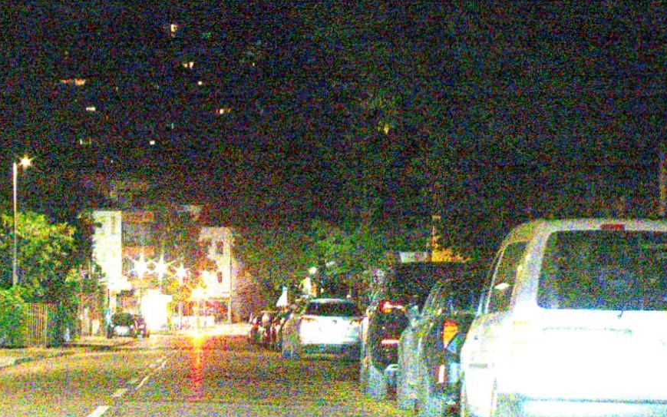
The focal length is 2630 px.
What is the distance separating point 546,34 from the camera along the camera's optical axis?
3732 cm

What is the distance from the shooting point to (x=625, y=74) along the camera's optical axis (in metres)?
35.5

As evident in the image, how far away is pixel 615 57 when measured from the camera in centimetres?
3538

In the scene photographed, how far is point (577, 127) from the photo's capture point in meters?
38.0

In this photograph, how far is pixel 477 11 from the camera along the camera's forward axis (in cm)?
4272

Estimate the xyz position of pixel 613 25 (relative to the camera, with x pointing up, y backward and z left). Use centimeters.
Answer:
(252, -3678, -389)

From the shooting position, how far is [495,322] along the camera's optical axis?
21.5m

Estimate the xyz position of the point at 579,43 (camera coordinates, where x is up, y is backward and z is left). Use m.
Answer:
(2.36, -38.06, -3.54)

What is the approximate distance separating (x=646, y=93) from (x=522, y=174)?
35.6 feet

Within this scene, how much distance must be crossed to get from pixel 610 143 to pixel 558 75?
1.53m

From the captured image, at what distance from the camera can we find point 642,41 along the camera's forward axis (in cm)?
3530

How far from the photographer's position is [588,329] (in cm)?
1884

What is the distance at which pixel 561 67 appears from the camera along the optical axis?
36898 mm

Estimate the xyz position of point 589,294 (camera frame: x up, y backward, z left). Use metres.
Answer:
(-0.62, -18.94, -1.84)
